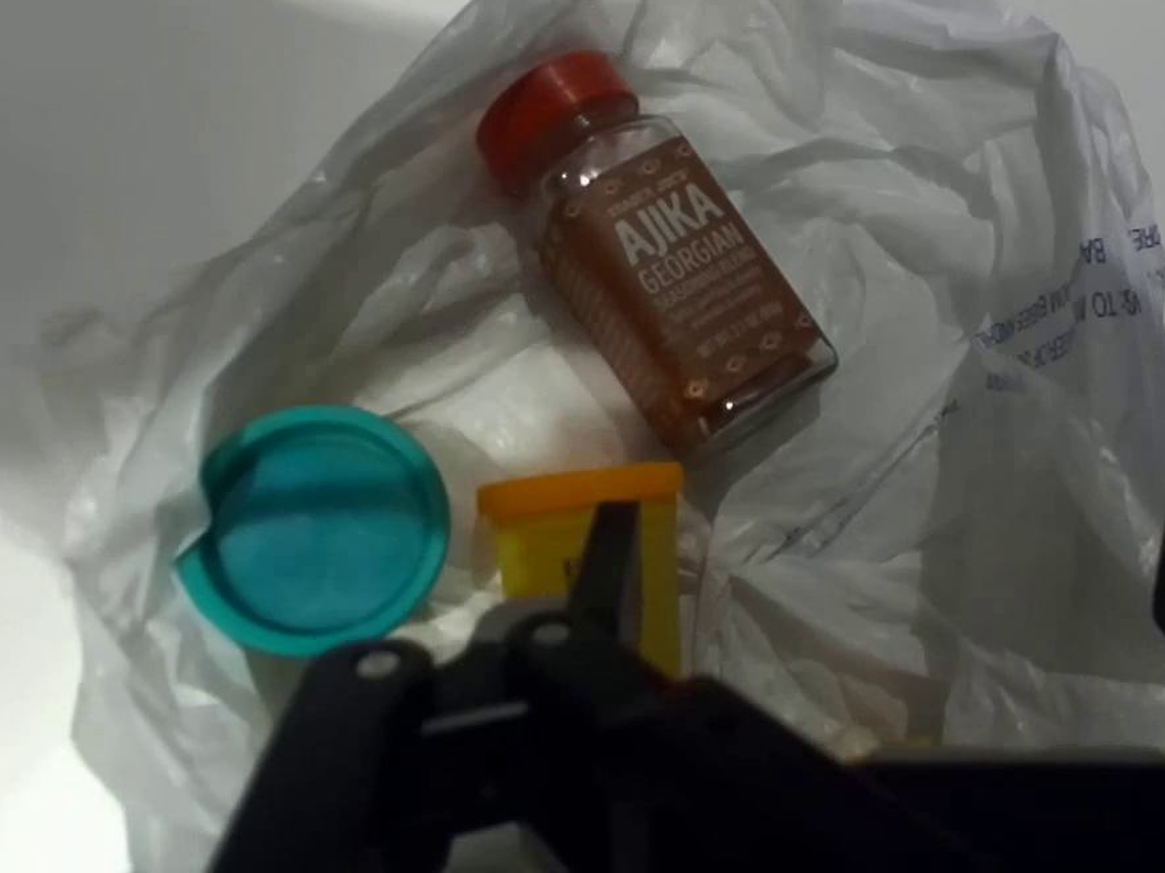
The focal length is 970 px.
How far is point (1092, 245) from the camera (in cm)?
24.1
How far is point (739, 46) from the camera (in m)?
0.276
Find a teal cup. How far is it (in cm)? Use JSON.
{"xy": [320, 529], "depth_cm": 19.2}
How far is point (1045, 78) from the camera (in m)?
0.257
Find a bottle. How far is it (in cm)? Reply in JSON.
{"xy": [679, 279], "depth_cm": 23.3}
